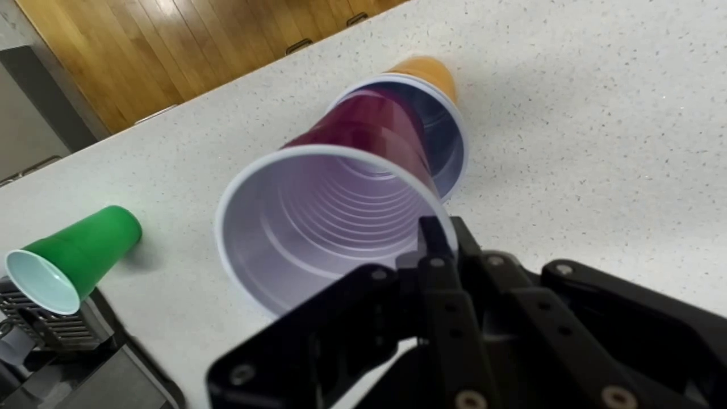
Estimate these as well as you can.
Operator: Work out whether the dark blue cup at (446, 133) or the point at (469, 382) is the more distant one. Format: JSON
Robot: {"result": "dark blue cup at (446, 133)"}
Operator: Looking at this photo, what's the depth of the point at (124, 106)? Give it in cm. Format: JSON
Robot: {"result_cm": 155.8}
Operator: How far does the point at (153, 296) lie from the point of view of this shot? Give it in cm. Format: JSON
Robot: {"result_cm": 62.1}
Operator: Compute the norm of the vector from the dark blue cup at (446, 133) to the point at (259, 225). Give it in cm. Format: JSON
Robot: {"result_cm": 17.1}
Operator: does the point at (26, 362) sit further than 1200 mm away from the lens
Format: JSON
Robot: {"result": false}
